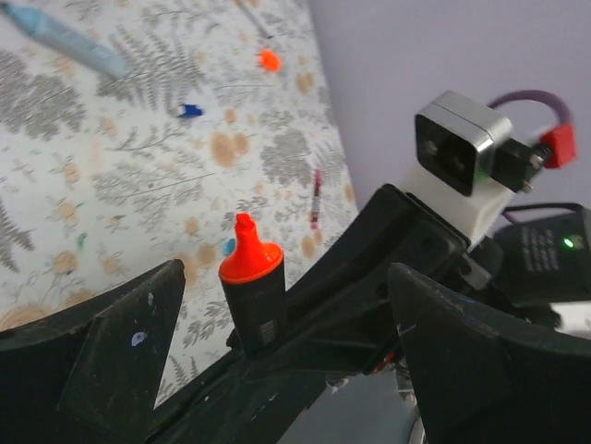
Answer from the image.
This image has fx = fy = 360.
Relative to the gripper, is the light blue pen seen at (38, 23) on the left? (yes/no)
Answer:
yes
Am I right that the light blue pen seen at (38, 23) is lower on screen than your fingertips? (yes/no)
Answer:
no
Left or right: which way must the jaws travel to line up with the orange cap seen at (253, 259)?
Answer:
left
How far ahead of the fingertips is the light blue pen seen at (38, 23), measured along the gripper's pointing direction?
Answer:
23.0 cm
